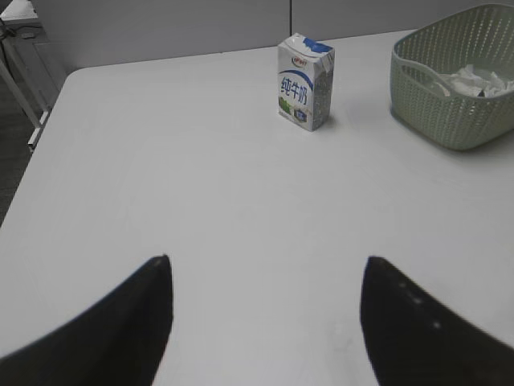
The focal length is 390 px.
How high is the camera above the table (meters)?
It's 0.33 m up.
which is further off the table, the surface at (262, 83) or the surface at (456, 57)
The surface at (456, 57) is higher.
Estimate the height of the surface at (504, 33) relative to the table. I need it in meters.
Its height is 0.06 m.
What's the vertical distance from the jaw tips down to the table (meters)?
The tips are 0.22 m up.
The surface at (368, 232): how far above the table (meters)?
It's 0.00 m up.
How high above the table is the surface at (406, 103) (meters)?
Its height is 0.04 m.
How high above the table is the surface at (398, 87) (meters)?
It's 0.05 m up.
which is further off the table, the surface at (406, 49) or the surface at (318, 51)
The surface at (318, 51) is higher.
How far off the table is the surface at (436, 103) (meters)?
It's 0.06 m up.
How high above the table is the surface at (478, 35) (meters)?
Its height is 0.05 m.
